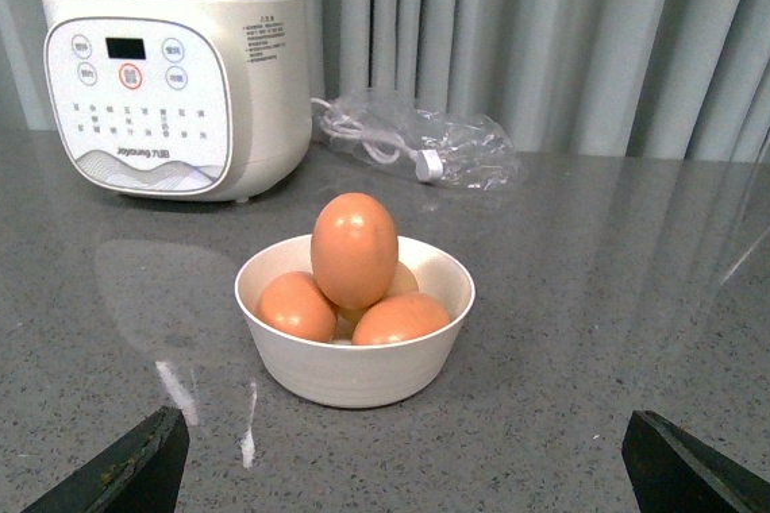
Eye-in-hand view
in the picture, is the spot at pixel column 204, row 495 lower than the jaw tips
Yes.
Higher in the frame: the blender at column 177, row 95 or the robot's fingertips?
The blender at column 177, row 95.
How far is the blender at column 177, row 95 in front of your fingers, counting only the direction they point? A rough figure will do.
35 cm.
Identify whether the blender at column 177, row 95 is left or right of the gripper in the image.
Left.
